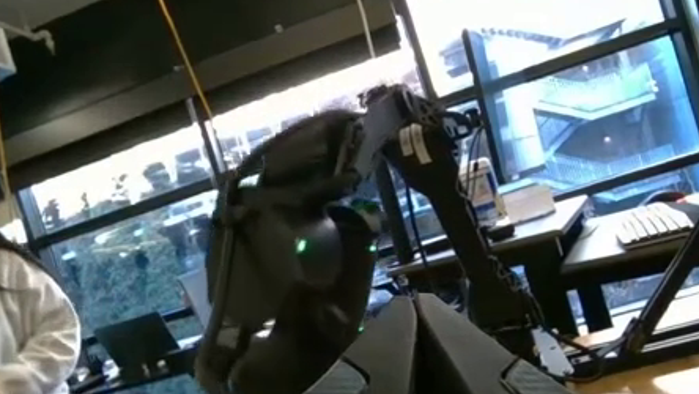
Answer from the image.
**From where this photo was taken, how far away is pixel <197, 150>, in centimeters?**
344.6 cm

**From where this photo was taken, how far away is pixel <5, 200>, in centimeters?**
339.6 cm

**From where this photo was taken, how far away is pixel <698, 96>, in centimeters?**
297.1 cm

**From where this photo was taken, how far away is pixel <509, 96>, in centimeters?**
312.5 cm

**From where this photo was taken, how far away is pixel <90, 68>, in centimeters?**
329.2 cm

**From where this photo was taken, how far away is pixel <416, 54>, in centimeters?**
310.7 cm

